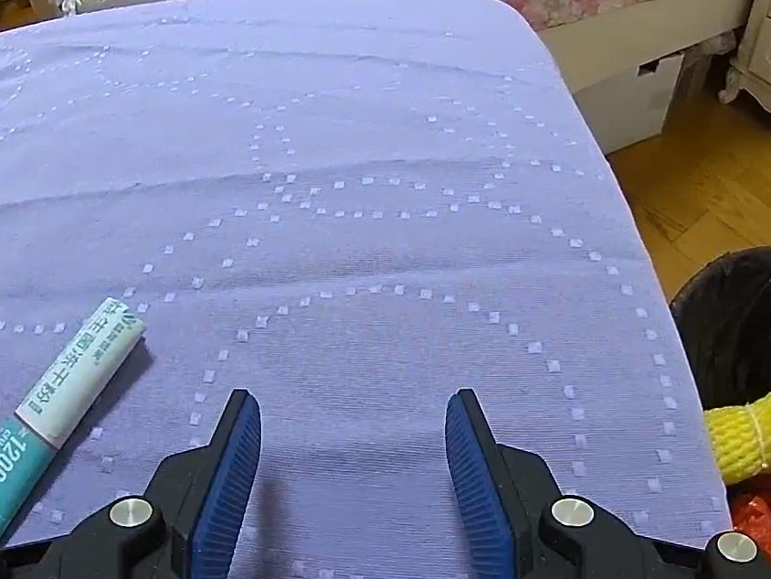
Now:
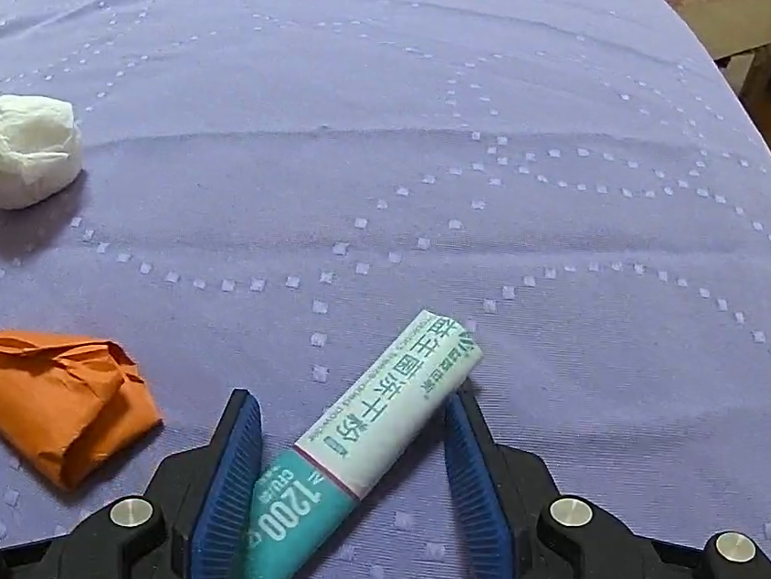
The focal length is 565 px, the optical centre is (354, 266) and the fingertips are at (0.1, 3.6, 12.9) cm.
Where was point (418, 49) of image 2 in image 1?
[239, 98]
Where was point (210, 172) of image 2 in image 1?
[42, 232]
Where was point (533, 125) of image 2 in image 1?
[327, 159]
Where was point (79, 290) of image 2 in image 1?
out of view
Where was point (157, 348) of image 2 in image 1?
out of view
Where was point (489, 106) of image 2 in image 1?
[288, 146]
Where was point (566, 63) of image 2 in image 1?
[378, 93]
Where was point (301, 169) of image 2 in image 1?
[111, 224]
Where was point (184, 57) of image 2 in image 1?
[42, 127]
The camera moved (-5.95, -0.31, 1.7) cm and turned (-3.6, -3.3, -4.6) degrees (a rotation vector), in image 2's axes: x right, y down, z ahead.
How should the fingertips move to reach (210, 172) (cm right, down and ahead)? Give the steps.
Same point in image 1: (42, 232)
Lens distortion: too large to triangulate
Estimated depth ≈ 18.1 cm
Right of the camera ≈ -4.8 cm
Down from the camera ≈ -3.1 cm
From the fingertips = (right, down, depth) - fingertips = (-4.8, -3.1, 18.1) - (0.1, 3.6, 12.9) = (-4.9, -6.7, 5.2) cm
If I closed now, would that point be between the fingertips? no
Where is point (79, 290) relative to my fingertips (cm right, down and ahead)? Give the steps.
Same point in image 1: out of view, so can't triangulate
Estimated depth ≈ 15.2 cm
Right of the camera ≈ -8.1 cm
Down from the camera ≈ 0.7 cm
From the fingertips = (right, down, depth) - fingertips = (-8.1, 0.7, 15.2) - (0.1, 3.6, 12.9) = (-8.2, -2.9, 2.3) cm
If I closed now, would that point be between the fingertips? no
